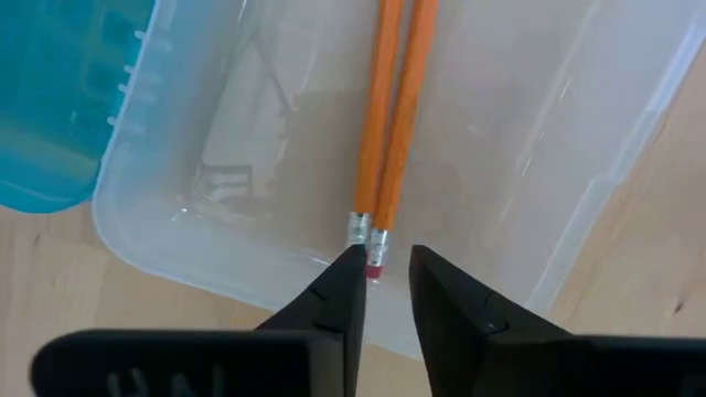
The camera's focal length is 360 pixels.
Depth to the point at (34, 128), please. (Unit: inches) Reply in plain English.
Along the camera's viewing axis, the point at (34, 128) is 4.8in out.
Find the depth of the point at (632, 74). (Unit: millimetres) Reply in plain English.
The point at (632, 74) is at a depth of 133mm.
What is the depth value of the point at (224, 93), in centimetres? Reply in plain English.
The point at (224, 93) sits 12.4cm from the camera.
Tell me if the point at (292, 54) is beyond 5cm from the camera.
yes
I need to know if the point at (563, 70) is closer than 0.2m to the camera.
yes
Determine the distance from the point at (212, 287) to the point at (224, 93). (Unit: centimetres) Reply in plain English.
The Euclidean distance from the point at (212, 287) to the point at (224, 93) measures 7.3cm.
